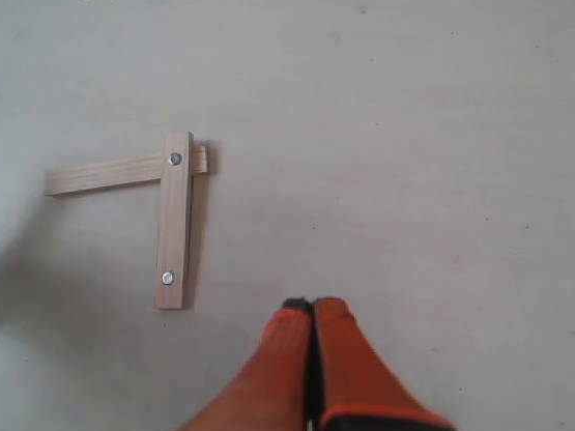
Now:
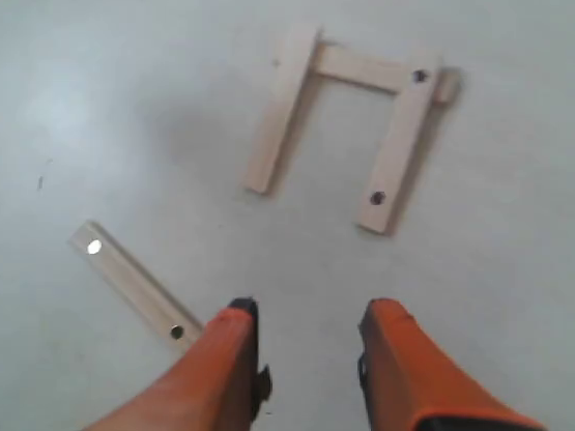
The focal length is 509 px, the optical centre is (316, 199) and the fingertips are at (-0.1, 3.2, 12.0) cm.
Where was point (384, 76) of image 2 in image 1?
[148, 169]
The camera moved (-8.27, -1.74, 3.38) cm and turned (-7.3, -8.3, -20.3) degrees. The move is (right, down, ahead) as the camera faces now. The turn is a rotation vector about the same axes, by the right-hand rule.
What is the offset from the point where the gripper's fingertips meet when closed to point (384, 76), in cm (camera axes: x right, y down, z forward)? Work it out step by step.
Match in image 1: (148, 169)
Lens distortion: small
With the camera's turn undone = (148, 169) rotated by (7.3, 8.3, 20.3) degrees = (254, 63)
Parallax in x = 254 - 384 = -130 px
Pixels from centre = 254 - 316 = -62 px
Depth = (focal length * move right - pixels from centre * move ahead) / parallax = (509 * (-8.27) - (-62) * 3.38) / (-130) = (-4209.43 - (-209.56)) / (-130) = -3999.87 / (-130) = 30.8 cm
Right of the camera = (x - centre x) * depth / focal length = (384 - 316) * 30.8 / 509 = 4.1 cm
Down from the camera = (y - centre y) * depth / focal length = (76 - 199) * 30.8 / 509 = -7.4 cm
Offset = (right, down, depth) - fingertips = (4.1, -7.4, 30.8) - (-0.1, 3.2, 12.0) = (4.2, -10.6, 18.8) cm
Between the fingers? no
